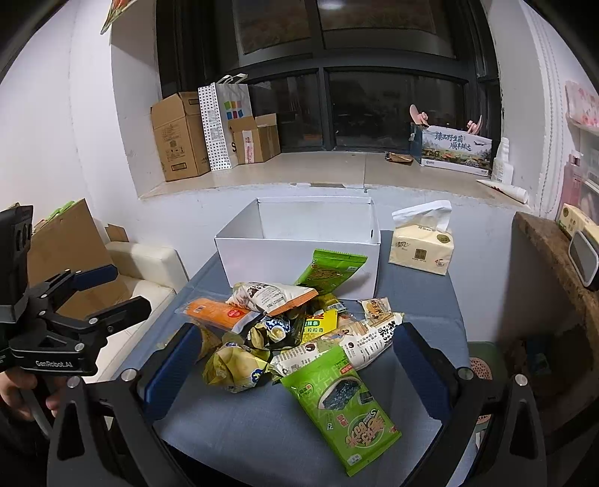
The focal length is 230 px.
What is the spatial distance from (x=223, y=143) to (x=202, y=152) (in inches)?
4.09

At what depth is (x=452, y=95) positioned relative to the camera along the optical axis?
2.174ft

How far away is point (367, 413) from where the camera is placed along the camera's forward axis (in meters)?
0.201

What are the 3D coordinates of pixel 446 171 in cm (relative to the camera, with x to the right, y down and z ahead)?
(55.1, -32.0, 65.8)

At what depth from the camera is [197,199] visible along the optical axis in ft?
2.377

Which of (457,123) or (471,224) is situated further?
(457,123)

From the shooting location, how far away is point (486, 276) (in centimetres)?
54.8

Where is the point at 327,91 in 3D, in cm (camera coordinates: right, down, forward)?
(15.0, -76.7, 84.5)

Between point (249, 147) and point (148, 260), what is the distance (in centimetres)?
66.4

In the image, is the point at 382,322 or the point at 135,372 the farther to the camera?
the point at 382,322

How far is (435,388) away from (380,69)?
1143mm

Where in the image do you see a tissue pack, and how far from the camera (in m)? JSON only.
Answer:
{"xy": [421, 247], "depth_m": 0.411}

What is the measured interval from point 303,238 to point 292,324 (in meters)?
0.315

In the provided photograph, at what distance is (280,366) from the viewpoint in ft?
0.795

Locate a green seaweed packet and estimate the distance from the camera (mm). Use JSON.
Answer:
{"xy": [344, 405], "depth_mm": 209}

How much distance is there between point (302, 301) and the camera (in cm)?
30.7

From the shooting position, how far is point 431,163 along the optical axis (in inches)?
27.11

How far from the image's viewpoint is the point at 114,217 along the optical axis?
95.9cm

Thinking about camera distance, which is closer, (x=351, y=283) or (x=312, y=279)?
(x=312, y=279)
